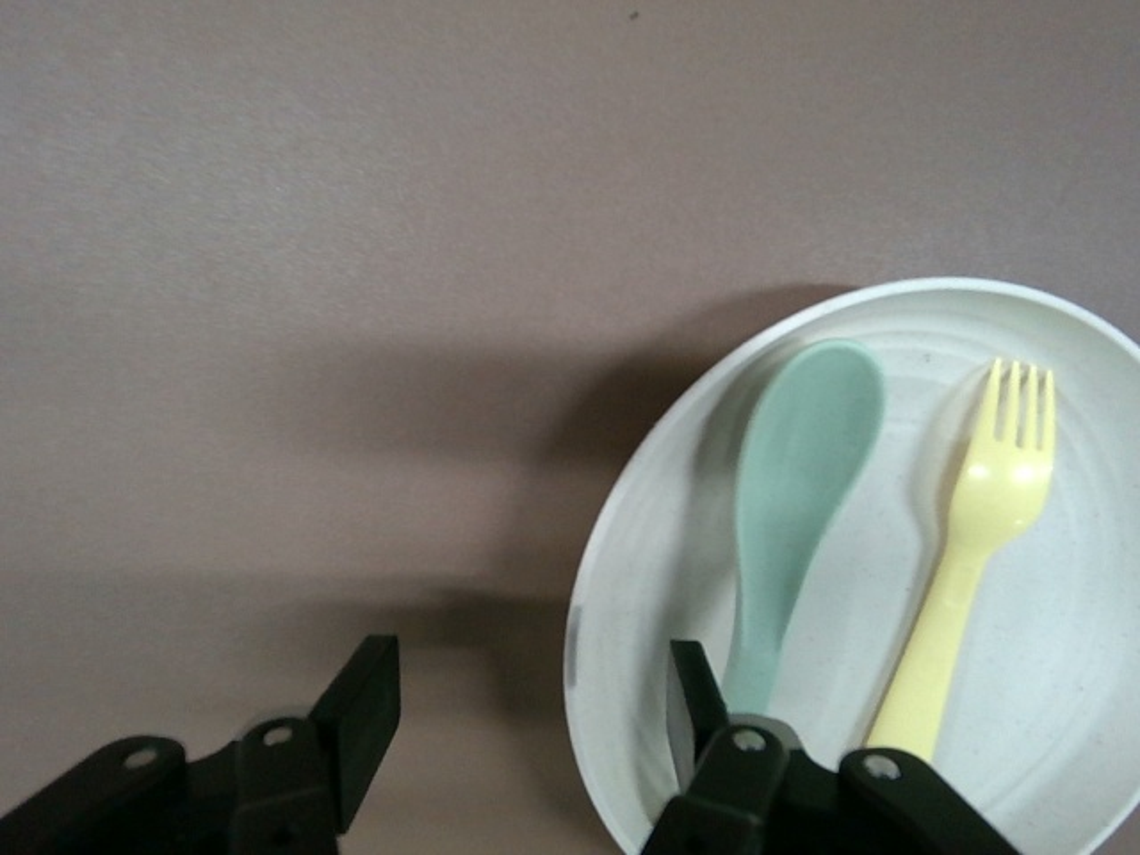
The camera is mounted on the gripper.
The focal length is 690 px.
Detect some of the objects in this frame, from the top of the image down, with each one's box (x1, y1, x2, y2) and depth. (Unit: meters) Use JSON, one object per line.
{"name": "white plate", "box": [565, 278, 1140, 855], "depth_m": 0.229}
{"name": "green spoon", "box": [721, 340, 885, 714], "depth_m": 0.186}
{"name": "yellow fork", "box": [866, 360, 1056, 761], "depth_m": 0.198}

